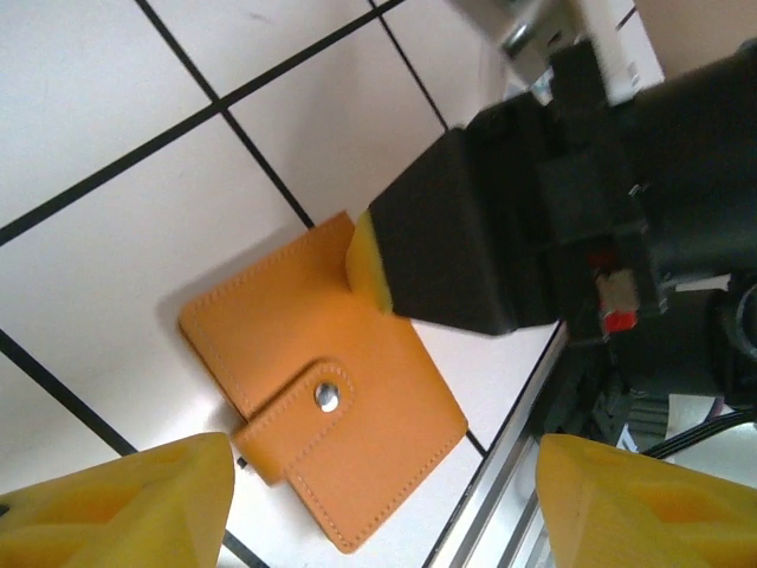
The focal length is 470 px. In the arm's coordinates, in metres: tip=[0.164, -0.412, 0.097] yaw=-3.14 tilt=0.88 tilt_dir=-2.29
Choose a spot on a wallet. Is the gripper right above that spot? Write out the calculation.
Wallet: pixel (325, 414)
Spot straight below the gripper: (237, 419)
Offset right in the picture ≈ 0.032 m
Offset up in the picture ≈ -0.001 m
Picture right, in the arm's axes = (cos(yaw), sin(yaw)) = (cos(-3.14), sin(-3.14)) = (-1.000, -0.002)
Picture up, in the arm's axes = (-sin(yaw), cos(yaw)) = (0.002, -1.000)
Move = offset right * picture right + offset up * picture up = 0.032 * (-1.000, -0.002) + (-0.001) * (0.002, -1.000) = (-0.032, 0.001) m
Goal = tip + move = (0.164, -0.412) + (-0.032, 0.001) = (0.132, -0.411) m
Length of the move = sqrt((-0.032)^2 + 0.001^2) = 0.032 m
Lined up (within 0.02 m)? 0.032 >= 0.02, so no
